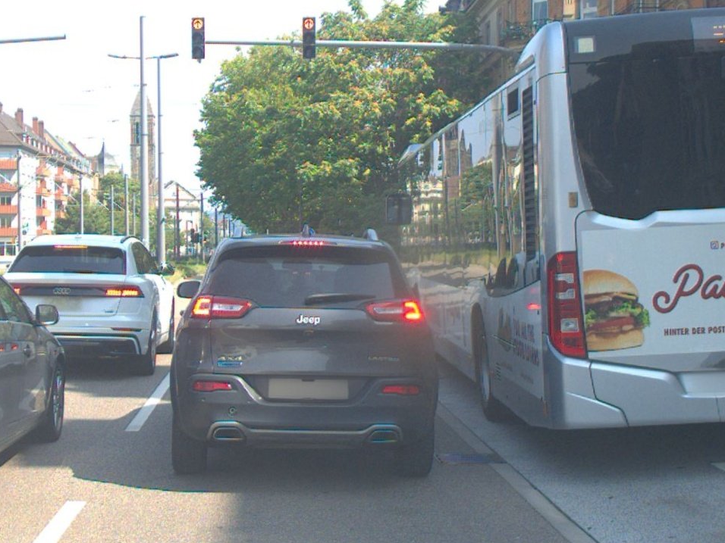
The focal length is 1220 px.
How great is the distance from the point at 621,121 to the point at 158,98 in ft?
162

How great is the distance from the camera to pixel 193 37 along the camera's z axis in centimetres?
2477

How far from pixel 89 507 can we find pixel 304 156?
59733mm

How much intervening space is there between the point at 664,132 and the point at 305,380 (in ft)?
9.28

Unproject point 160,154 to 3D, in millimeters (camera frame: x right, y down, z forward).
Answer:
(-9290, -5141, 55723)

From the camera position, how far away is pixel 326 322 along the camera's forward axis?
7.82 meters

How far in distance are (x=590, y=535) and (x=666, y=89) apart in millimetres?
2798

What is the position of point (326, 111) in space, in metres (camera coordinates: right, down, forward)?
(-1.85, -7.89, 63.19)

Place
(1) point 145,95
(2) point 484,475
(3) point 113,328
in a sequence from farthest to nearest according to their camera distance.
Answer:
(1) point 145,95 → (3) point 113,328 → (2) point 484,475

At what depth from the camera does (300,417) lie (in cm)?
776

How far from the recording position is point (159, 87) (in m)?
55.9

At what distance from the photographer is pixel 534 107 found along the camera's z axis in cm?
883

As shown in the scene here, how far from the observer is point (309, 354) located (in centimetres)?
783

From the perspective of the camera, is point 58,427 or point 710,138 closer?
point 710,138

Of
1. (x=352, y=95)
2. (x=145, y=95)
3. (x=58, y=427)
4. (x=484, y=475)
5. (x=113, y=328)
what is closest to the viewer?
(x=484, y=475)

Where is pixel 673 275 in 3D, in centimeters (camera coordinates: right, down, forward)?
(203, 2, 817)

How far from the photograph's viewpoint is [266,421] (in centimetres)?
777

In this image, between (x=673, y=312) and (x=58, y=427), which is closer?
(x=673, y=312)

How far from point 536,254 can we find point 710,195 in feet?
3.97

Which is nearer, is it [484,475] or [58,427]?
[484,475]

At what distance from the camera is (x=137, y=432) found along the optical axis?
1025 centimetres

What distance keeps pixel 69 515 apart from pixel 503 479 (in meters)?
3.05

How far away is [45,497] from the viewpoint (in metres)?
7.46
